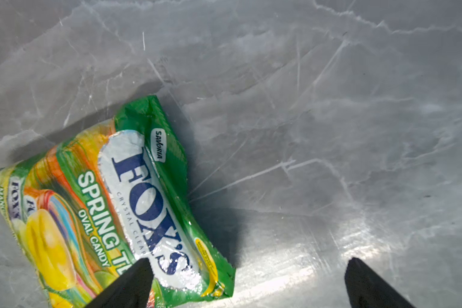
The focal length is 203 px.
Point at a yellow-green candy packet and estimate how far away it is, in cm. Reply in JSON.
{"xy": [107, 203], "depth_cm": 12.5}
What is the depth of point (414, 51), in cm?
11.3
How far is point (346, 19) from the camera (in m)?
0.12
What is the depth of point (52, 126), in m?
0.16
